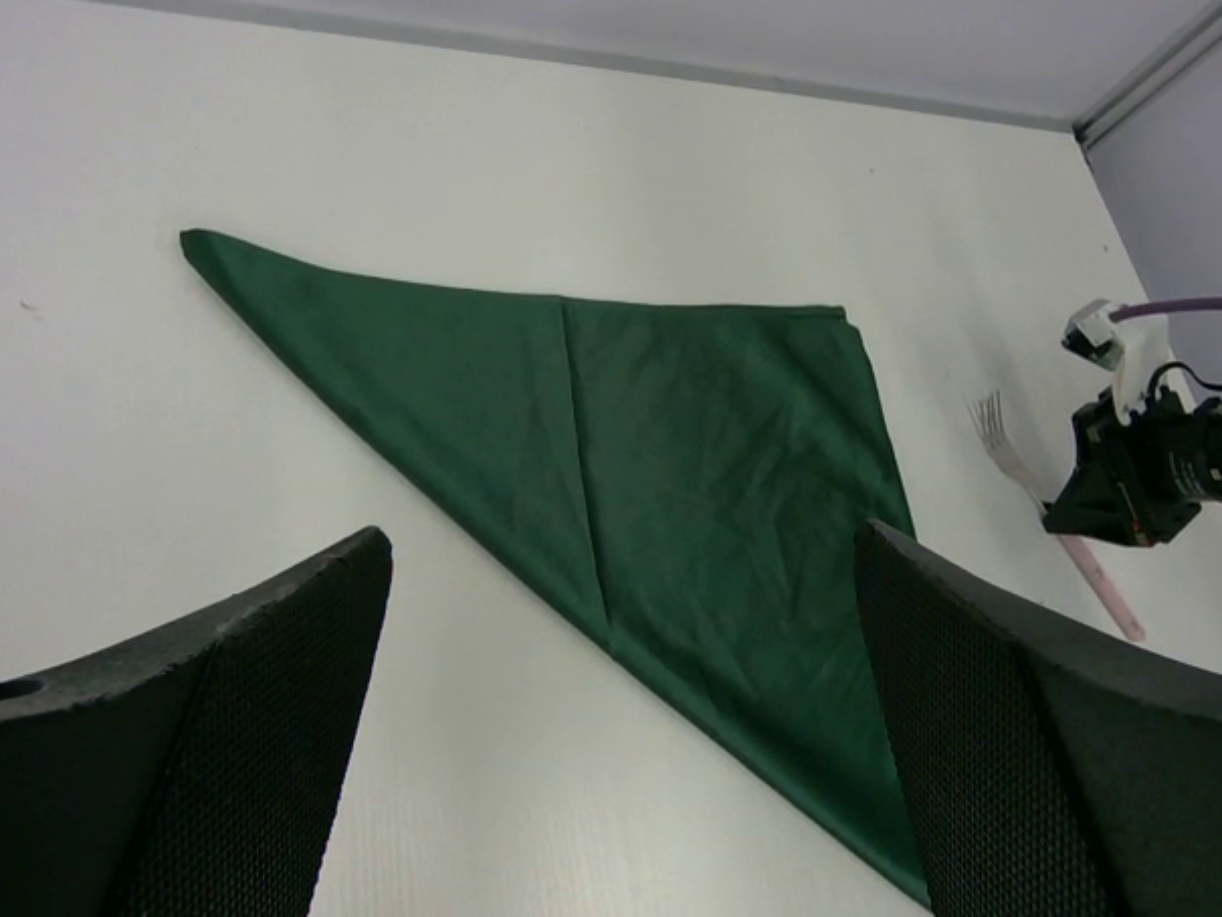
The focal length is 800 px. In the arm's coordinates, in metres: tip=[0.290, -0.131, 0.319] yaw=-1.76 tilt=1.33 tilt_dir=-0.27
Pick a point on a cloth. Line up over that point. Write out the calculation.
Cloth: pixel (673, 467)
Spot straight below the gripper: (428, 711)
Offset right in the image ≈ 0.141 m
Offset up in the image ≈ 0.155 m
Image right, in the arm's axes = (cos(yaw), sin(yaw)) = (cos(-1.76), sin(-1.76)) = (-0.188, -0.982)
Image up, in the arm's axes = (-sin(yaw), cos(yaw)) = (0.982, -0.188)
Move = offset right * image right + offset up * image up = 0.141 * (-0.188, -0.982) + 0.155 * (0.982, -0.188) = (0.126, -0.168) m
Goal = tip + move = (0.290, -0.131) + (0.126, -0.168) = (0.416, -0.299) m
Length of the move = sqrt(0.126^2 + (-0.168)^2) = 0.210 m
Lined up before moving (within 0.02 m)? 0.210 >= 0.02, so no
